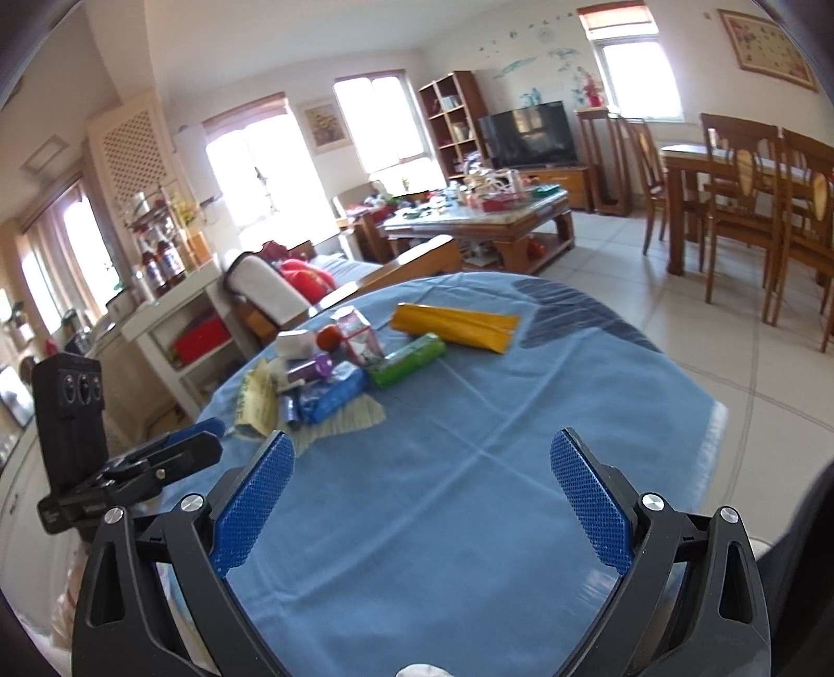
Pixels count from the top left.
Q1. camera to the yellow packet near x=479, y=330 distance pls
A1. 34.6 cm

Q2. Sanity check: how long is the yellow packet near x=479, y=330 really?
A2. 14.7 cm

